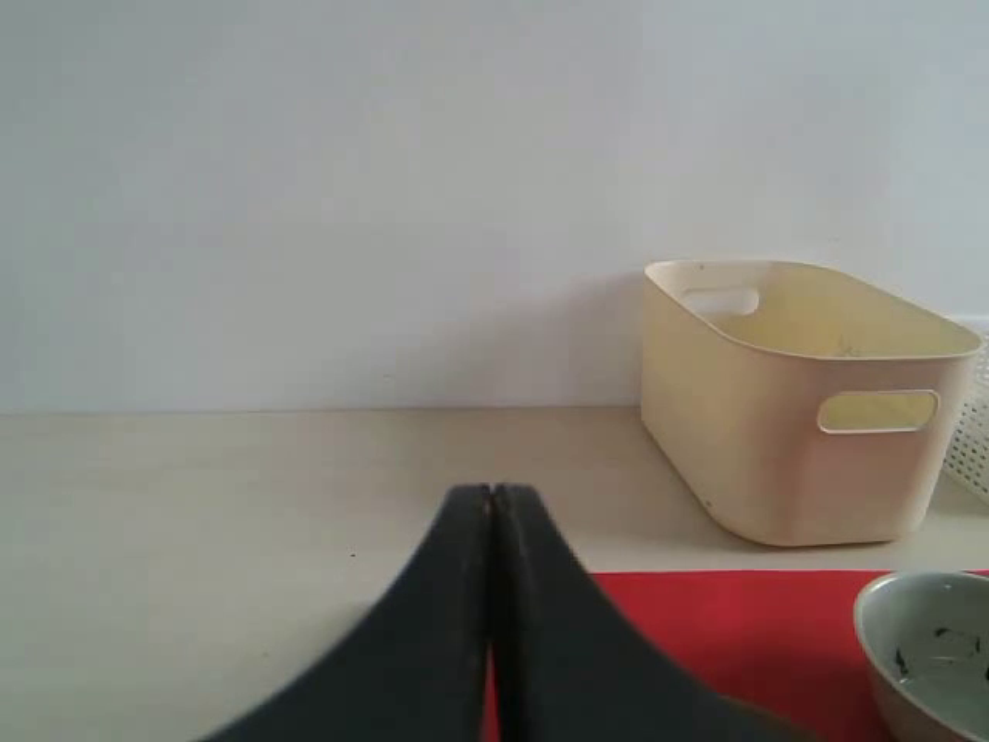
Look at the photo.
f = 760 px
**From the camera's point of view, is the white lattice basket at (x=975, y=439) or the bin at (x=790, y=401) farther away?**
the white lattice basket

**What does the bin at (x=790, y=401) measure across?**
It measures about 9.5 inches.

